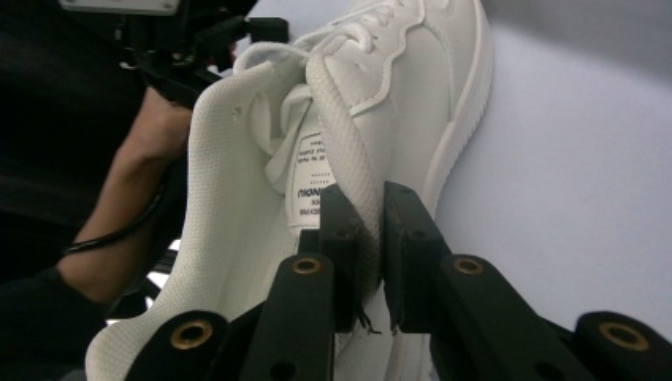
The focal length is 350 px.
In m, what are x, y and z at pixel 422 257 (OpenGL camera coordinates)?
(0.019, -0.015, -0.076)

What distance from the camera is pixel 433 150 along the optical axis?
170mm

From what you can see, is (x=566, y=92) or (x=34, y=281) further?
(x=34, y=281)

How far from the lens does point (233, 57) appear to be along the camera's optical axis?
345 mm

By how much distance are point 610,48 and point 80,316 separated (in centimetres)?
56.2

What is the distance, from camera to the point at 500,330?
53mm

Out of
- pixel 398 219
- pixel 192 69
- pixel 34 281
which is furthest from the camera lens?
pixel 34 281

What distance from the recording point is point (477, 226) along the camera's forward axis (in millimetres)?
177

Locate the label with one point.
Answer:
(311,170)

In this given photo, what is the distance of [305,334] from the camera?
0.178 ft

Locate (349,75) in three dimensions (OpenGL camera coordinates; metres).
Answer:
(0.005, 0.044, -0.134)

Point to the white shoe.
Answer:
[412,88]

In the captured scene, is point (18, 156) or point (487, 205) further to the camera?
point (18, 156)

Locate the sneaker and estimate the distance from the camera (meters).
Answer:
(381, 102), 0.129 meters

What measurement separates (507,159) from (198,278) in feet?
0.515

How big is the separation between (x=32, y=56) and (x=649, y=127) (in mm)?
1285

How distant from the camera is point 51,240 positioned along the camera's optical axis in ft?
4.077

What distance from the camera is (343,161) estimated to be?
0.101 metres

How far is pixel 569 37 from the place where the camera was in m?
0.179

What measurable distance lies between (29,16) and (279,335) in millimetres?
1231
